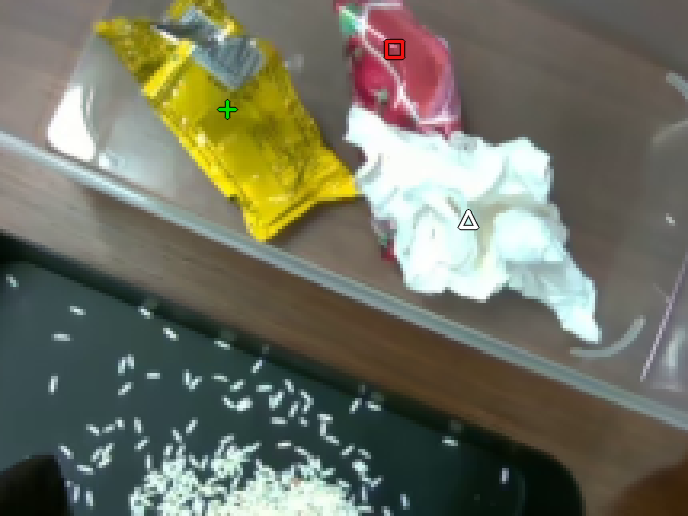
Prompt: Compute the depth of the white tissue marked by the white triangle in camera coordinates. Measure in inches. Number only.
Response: 10

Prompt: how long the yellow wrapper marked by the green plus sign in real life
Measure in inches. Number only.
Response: 4

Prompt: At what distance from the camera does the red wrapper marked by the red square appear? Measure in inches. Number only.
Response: 10

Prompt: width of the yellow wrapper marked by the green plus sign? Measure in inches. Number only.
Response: 2

